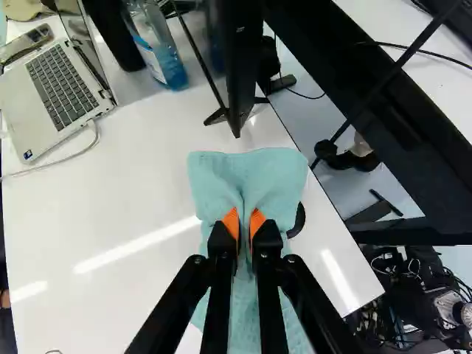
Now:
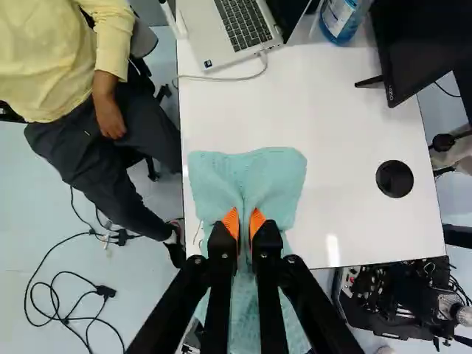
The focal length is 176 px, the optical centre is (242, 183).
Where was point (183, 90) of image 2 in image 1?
[7, 191]
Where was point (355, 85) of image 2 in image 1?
[205, 123]
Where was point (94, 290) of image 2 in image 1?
out of view
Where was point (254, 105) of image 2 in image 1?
[88, 183]
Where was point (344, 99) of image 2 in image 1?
[194, 142]
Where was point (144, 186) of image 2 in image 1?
hidden
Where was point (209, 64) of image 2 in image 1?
[30, 154]
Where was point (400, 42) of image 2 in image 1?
[210, 68]
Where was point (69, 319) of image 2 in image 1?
out of view
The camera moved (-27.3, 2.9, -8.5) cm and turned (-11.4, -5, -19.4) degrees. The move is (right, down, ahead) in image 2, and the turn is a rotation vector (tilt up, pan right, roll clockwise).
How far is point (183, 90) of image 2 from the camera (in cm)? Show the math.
Same point in image 1: (7, 191)
Lens distortion: too large to triangulate
Estimated depth ≈ 44.8 cm
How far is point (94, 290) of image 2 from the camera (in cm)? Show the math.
Same point in image 1: out of view, so can't triangulate
Estimated depth ≈ 115.9 cm
